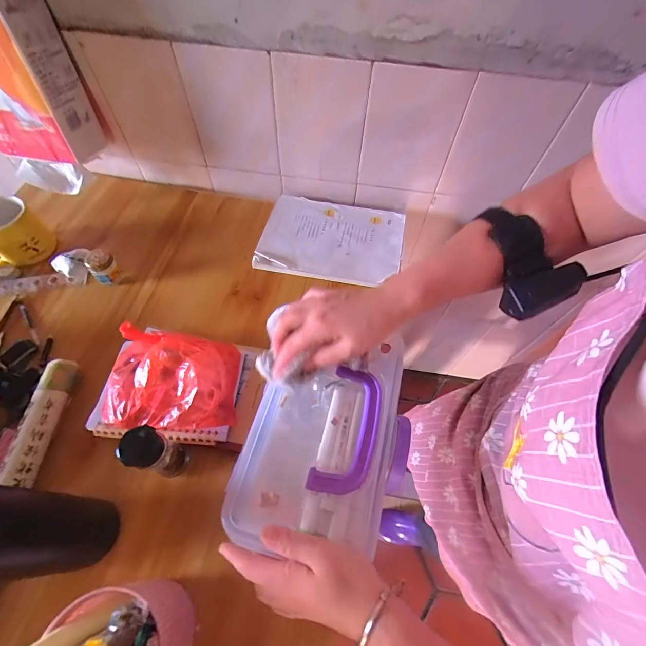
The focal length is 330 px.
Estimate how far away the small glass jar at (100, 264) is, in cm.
55.5
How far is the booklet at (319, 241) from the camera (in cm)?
61.9
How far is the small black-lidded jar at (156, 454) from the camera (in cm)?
38.0
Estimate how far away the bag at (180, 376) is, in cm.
41.9
